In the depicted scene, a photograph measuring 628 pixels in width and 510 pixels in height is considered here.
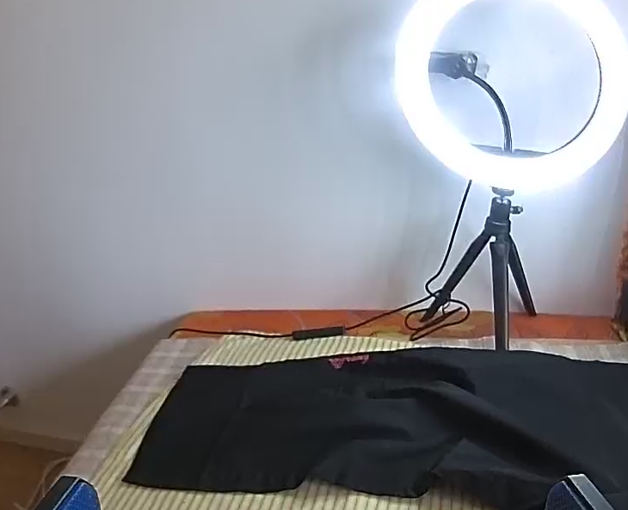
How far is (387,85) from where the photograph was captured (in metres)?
0.61

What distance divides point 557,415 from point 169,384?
41.9cm

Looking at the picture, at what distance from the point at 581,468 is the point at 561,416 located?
3.22 inches

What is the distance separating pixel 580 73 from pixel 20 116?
0.78m

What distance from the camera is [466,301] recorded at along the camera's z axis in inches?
27.06

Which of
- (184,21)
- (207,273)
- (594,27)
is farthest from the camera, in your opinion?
(207,273)

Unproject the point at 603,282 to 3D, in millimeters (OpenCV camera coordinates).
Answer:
(391, 27, 646)

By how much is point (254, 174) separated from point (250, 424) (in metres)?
0.33

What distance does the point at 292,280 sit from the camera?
2.403 ft

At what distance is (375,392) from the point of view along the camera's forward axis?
20.33 inches

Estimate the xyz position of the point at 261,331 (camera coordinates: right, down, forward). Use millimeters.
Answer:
(-69, 100, 692)

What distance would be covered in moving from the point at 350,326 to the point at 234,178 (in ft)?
0.81

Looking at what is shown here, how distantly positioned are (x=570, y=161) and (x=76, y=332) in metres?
0.79

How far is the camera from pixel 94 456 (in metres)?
0.47

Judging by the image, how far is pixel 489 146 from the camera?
1.794ft

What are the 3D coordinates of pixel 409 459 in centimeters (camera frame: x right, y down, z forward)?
(8.0, 17.0, 41.8)

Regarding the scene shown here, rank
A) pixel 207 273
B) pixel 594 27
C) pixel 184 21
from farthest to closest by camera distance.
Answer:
pixel 207 273 → pixel 184 21 → pixel 594 27

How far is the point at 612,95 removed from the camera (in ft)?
1.55

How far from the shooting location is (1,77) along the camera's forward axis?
2.281 ft

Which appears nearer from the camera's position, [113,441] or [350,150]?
[113,441]

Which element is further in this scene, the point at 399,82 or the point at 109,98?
the point at 109,98

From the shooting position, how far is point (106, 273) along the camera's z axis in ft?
2.57

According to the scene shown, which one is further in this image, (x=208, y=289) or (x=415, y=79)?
(x=208, y=289)
